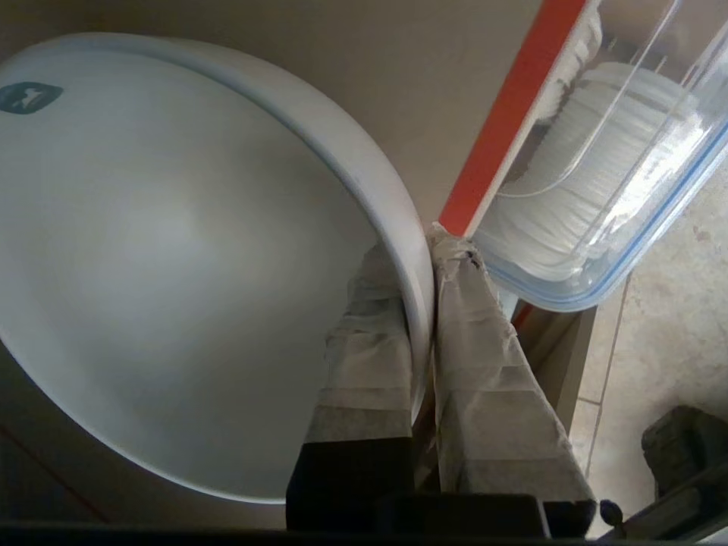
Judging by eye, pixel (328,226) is 148 mm from the camera.
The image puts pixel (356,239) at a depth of 148 mm.
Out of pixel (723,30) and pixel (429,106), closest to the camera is pixel (429,106).
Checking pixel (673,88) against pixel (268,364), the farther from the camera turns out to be pixel (673,88).
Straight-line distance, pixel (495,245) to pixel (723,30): 174 mm.
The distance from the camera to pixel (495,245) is 349 mm.
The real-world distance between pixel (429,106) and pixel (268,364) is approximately 101 mm.
